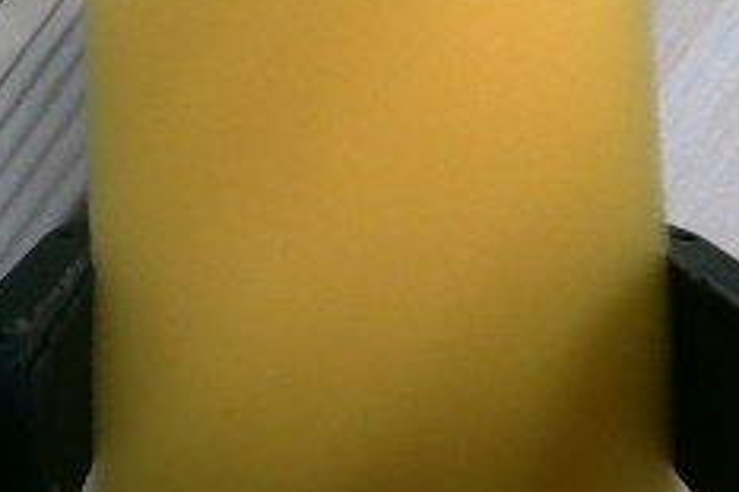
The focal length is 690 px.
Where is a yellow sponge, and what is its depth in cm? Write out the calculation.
Position in the image: (375, 176)
Edge pixels: (96, 255), (657, 238)
Size in pixels = √((657 - 96)² + (255 - 238)²) = 561 px
True size ≈ 6.7 cm
Distance = focal length × true size / size in pixels = 690 × 6.7 / 561 = 8.2 cm
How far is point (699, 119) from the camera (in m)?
0.12
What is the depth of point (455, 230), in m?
0.08
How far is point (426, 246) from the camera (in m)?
0.08
